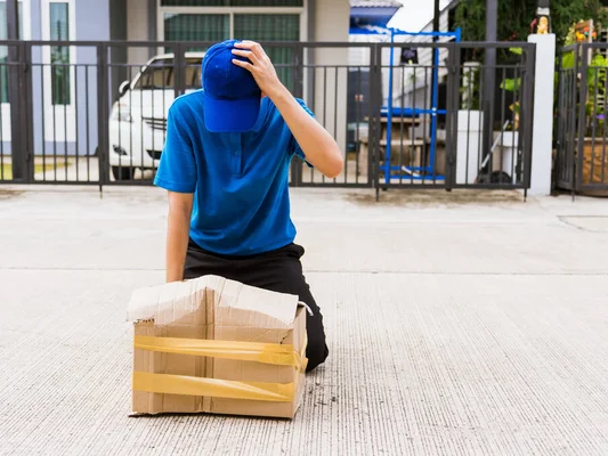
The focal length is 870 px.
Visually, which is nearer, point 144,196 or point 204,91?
point 204,91

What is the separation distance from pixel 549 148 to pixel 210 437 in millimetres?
7639

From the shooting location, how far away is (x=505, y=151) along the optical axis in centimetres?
1022

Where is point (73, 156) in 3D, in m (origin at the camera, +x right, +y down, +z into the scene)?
(-3.69, -1.14, 13.88)

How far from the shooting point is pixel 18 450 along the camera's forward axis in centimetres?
257

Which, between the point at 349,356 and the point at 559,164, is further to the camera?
the point at 559,164

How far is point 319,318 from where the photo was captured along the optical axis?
3.38 metres

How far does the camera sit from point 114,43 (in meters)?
9.07

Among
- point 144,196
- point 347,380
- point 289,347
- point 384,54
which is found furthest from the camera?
point 384,54

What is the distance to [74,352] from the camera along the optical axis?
3639 millimetres

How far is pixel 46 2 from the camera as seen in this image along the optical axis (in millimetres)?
14536

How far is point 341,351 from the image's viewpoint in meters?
3.71

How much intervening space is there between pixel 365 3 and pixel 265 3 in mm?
2262

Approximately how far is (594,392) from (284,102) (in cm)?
156

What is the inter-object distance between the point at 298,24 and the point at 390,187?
6083 millimetres

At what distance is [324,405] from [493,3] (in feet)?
26.8

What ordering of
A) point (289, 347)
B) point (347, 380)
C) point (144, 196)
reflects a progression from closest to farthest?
point (289, 347)
point (347, 380)
point (144, 196)

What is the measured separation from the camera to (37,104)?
47.7ft

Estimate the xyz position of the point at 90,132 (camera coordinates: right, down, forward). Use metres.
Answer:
(-3.56, -1.59, 14.43)

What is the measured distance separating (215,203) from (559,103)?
7.26m

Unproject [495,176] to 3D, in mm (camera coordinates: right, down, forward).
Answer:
(2233, -605, 10140)

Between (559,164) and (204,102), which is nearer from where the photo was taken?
(204,102)

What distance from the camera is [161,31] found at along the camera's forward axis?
14547mm
